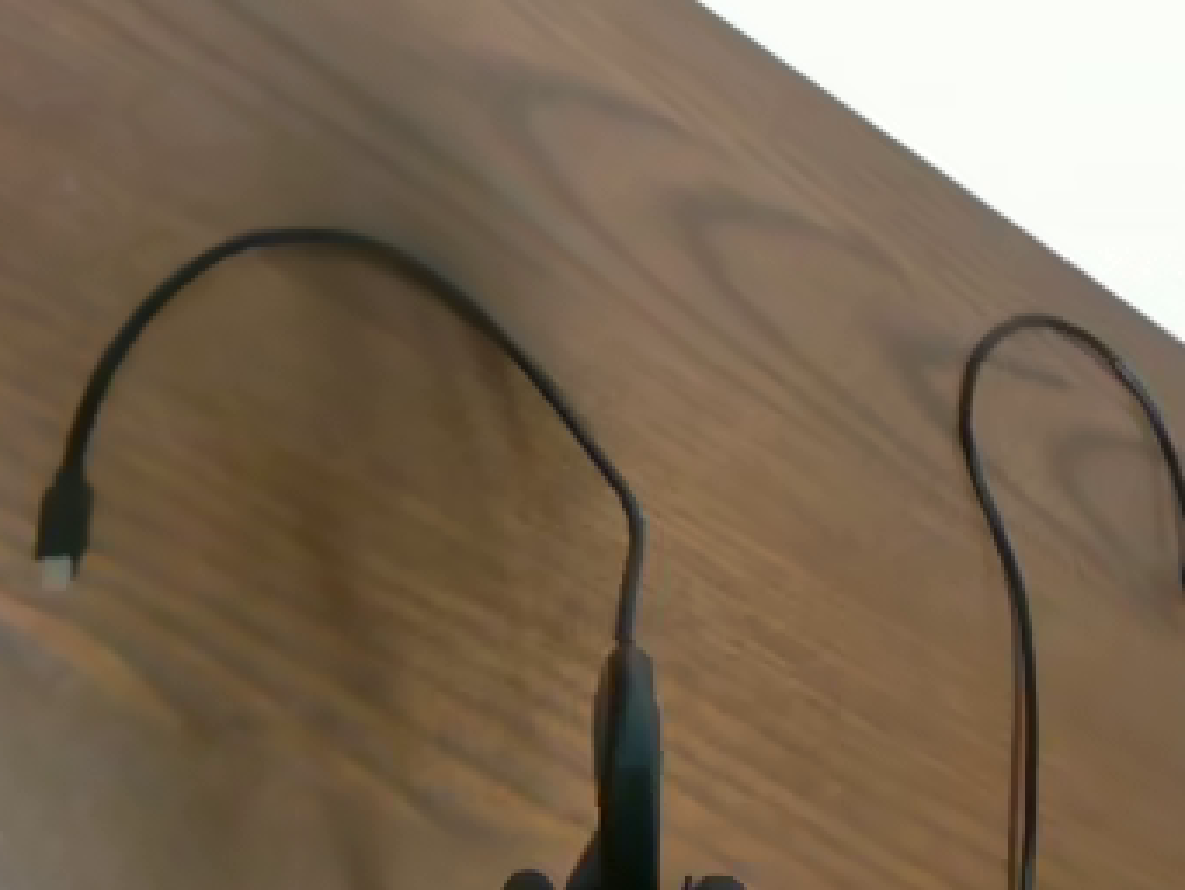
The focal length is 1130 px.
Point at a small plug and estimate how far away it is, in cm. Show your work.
Position in the image: (71, 502)
Edges: (57, 590), (70, 469)
Size in the image = √((70 - 57)² + (590 - 469)²) = 122 px
Actual size ≈ 3.4 cm
Depth = focal length · actual size / size in the image = 1130 · 3.4 / 122 = 31.5 cm
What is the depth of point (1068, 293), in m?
0.543
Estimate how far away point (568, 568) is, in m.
0.383
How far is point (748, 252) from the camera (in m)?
0.455
